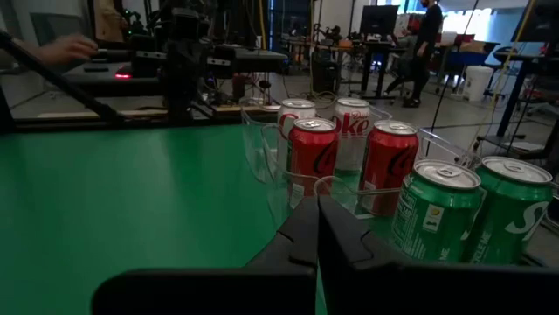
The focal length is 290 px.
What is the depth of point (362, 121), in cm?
47.2
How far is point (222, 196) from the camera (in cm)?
43.5
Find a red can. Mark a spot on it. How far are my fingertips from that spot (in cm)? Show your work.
Where the fingertips would meet: at (309, 207), depth ≈ 10.9 cm
Red can: at (313, 135), depth ≈ 34.5 cm
Forward = object depth − fingertip depth = 34.5 − 10.9 = 23.6 cm
Right of the fingertips ≈ 2.7 cm
Down from the fingertips ≈ -4.7 cm
Total distance = √(forward² + right² + down²) = √(23.6² + 2.7² + (-4.7)²) = 24.2 cm
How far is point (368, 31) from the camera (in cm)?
428.6
